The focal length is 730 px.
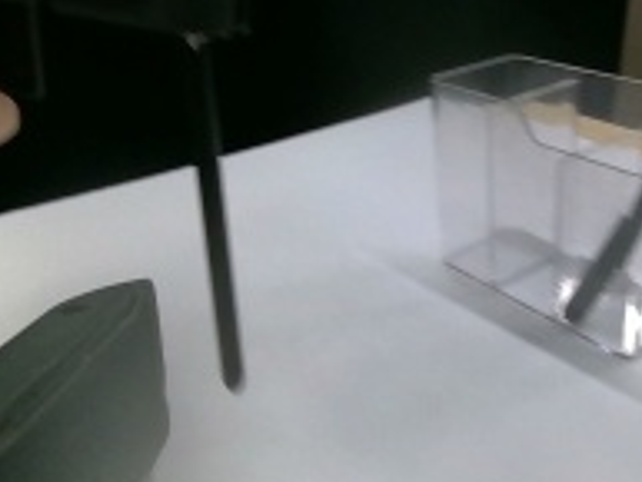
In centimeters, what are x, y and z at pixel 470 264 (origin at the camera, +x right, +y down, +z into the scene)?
(7.7, 1.2, 36.1)

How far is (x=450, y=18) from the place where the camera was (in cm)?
109.2

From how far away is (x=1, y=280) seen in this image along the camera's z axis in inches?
17.07

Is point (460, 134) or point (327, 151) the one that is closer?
point (460, 134)

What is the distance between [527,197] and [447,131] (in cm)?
5.6

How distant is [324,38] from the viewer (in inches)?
38.80

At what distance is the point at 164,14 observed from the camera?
0.15 meters

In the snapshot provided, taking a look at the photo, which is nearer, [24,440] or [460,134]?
[24,440]

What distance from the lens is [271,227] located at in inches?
17.80

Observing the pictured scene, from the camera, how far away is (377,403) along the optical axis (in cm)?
28.8

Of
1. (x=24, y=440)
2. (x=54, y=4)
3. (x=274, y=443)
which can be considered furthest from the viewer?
(x=274, y=443)

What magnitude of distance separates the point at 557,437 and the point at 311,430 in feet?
0.31

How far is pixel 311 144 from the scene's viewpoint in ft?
1.93

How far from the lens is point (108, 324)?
7.9 cm

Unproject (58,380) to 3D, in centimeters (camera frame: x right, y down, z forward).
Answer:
(-2.4, 1.3, 7.0)

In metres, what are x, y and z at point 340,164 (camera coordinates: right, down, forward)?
(0.017, -0.056, 0.537)

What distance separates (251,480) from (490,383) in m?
0.10

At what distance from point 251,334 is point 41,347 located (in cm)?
27.5

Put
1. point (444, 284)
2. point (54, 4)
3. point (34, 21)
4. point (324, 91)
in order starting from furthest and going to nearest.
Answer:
point (324, 91) → point (444, 284) → point (34, 21) → point (54, 4)

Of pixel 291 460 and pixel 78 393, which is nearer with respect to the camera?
pixel 78 393

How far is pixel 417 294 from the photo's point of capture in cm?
36.0

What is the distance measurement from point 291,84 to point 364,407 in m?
0.75
